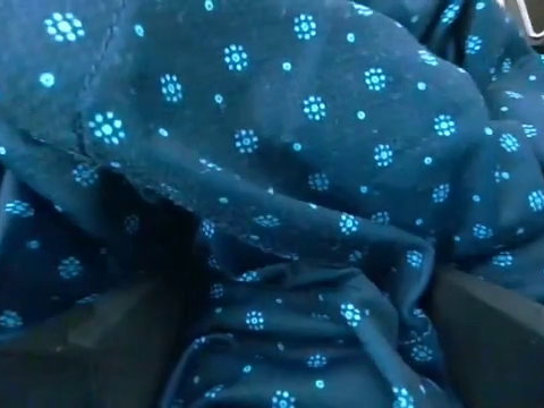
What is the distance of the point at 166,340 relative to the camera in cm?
9.1

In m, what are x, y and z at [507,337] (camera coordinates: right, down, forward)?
(0.046, 0.026, 0.072)

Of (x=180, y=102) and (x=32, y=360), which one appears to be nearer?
(x=32, y=360)

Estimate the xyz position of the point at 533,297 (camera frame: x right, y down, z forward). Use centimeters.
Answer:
(6.5, 2.3, 9.1)

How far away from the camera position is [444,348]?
92 millimetres

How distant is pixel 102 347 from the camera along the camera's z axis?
2.46 inches

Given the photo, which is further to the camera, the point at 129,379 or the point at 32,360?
the point at 129,379

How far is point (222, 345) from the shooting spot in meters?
0.086

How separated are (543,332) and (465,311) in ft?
0.066

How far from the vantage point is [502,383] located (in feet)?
0.239

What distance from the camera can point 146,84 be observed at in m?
0.075

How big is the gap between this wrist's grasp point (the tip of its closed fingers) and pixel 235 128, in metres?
0.049

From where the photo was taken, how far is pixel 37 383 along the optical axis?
0.048 meters

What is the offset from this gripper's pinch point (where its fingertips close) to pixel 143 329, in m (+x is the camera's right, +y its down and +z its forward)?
(-0.037, 0.007, -0.031)

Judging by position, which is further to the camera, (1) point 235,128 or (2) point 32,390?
(1) point 235,128

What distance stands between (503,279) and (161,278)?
0.087 meters

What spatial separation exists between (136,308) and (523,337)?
0.246ft

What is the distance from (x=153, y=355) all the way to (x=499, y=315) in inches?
2.96

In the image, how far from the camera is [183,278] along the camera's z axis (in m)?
0.100

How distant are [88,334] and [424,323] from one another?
7.4 centimetres

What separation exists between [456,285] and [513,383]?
2.3 cm

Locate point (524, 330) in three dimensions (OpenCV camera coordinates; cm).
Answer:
(4.6, 2.3, 6.7)

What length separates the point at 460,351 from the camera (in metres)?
0.086
